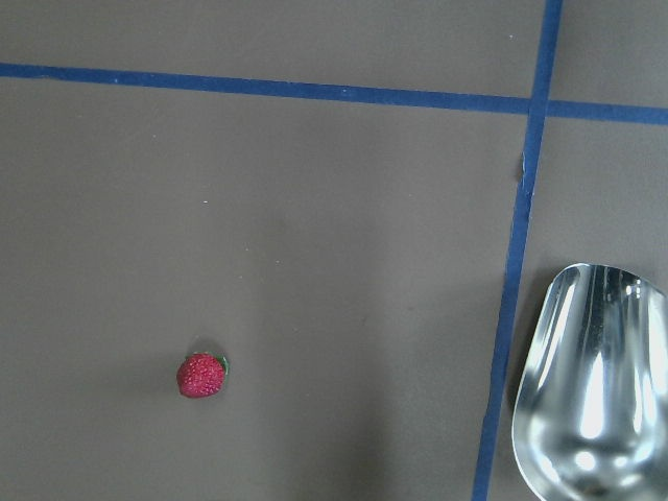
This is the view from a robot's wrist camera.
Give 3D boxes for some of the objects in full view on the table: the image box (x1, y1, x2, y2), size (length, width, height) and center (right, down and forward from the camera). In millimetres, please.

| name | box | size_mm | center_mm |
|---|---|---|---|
| red strawberry | [176, 353, 229, 398] | [29, 25, 27] | [-92, 87, 340] |

